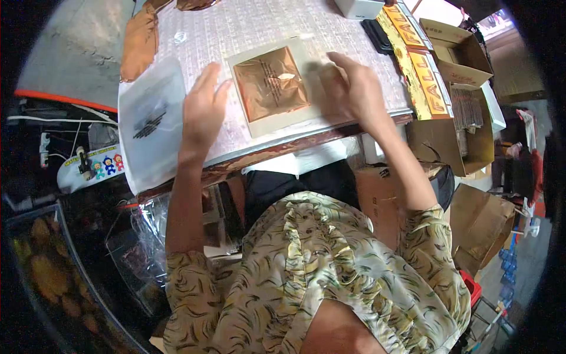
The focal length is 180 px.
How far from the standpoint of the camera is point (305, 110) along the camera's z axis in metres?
0.33

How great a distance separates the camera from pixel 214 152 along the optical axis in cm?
33.9

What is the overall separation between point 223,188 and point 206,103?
586mm

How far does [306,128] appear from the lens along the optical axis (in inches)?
13.04

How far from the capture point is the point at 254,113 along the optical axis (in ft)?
1.09

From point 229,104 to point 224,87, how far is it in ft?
0.22

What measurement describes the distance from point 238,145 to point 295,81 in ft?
0.55

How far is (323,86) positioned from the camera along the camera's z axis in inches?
12.91

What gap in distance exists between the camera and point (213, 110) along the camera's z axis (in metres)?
0.26

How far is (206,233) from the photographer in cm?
74.6

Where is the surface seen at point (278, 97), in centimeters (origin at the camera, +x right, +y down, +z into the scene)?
(-0.2, -14.9, 32.3)

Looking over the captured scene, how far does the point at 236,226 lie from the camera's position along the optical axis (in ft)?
2.53

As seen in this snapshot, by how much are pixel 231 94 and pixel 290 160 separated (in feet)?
0.94

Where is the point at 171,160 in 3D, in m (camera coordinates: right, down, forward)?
(-0.223, -0.032, 0.329)

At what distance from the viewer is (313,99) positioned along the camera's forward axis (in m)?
0.33

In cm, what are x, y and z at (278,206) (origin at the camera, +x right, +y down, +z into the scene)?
(-0.3, 7.9, 47.1)
